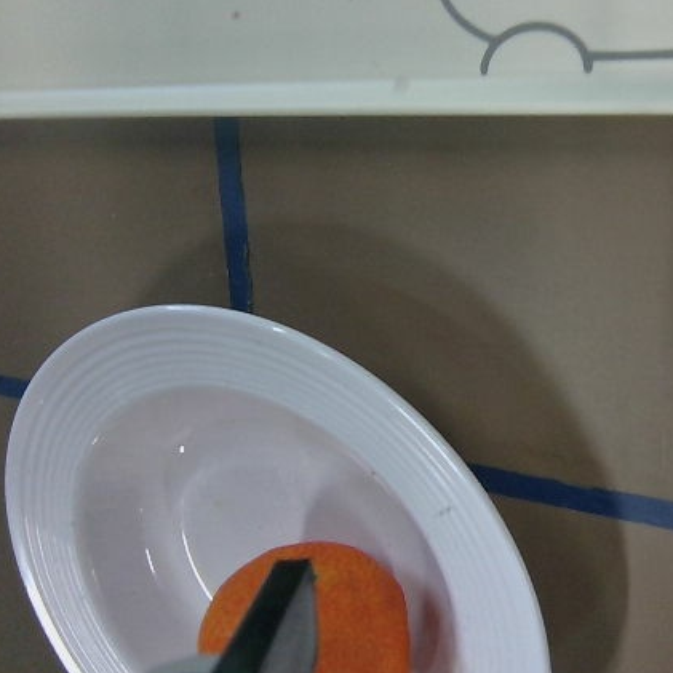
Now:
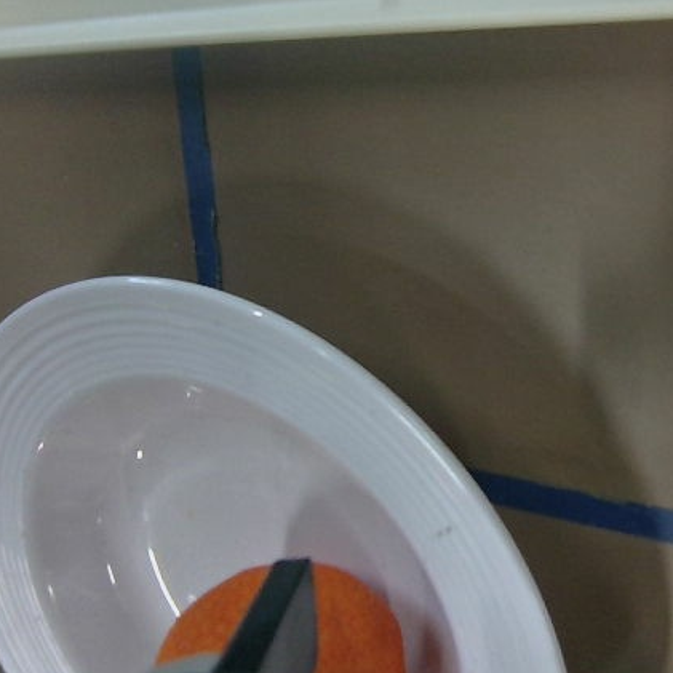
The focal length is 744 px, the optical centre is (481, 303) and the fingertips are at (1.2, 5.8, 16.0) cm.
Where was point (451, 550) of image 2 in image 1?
[451, 526]
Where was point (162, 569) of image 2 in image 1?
[193, 552]
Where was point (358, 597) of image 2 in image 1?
[369, 569]
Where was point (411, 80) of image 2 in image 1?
[416, 148]
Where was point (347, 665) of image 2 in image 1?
[364, 622]
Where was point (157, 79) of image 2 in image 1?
[198, 135]
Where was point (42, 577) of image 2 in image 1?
[87, 561]
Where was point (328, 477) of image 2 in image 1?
[343, 467]
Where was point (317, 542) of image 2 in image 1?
[332, 525]
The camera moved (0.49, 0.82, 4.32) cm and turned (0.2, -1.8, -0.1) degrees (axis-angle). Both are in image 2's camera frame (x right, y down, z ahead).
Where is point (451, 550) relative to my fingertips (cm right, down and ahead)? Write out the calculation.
Match in image 1: (451, 526)
Lens distortion: small
Corrected for the turn = (451, 526) rotated by (-0.2, 1.8, 0.1) degrees = (474, 529)
Parallax in x = 474 - 451 = 23 px
Pixels from centre = 474 - 481 = -7 px
Depth = (focal length * move right - pixels from centre * move ahead) / parallax = (744 * 0.49 - (-7) * 4.32) / 23 = (364.56 - (-30.24)) / 23 = 394.8 / 23 = 17.2 cm
Right of the camera = (x - centre x) * depth / focal length = (451 - 481) * 17.2 / 744 = -0.7 cm
Down from the camera = (y - centre y) * depth / focal length = (550 - 303) * 17.2 / 744 = 5.7 cm
Offset = (right, down, depth) - fingertips = (-0.7, 5.7, 17.2) - (1.2, 5.8, 16.0) = (-1.9, -0.1, 1.2) cm
Between the fingers? maybe
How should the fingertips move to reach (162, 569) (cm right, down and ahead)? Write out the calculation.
Match in image 1: (193, 552)
Lens distortion: small
Corrected for the turn = (193, 552) rotated by (-0.2, 1.8, 0.1) degrees = (219, 552)
Parallax in x = 219 - 162 = 57 px
Pixels from centre = 219 - 481 = -262 px
Depth = (focal length * move right - pixels from centre * move ahead) / parallax = (744 * 0.49 - (-262) * 4.32) / 57 = (364.56 - (-1131.84)) / 57 = 1496.4 / 57 = 26.3 cm
Right of the camera = (x - centre x) * depth / focal length = (162 - 481) * 26.3 / 744 = -11.3 cm
Down from the camera = (y - centre y) * depth / focal length = (569 - 303) * 26.3 / 744 = 9.4 cm
Offset = (right, down, depth) - fingertips = (-11.3, 9.4, 26.3) - (1.2, 5.8, 16.0) = (-12.5, 3.6, 10.3) cm
Between the fingers? no
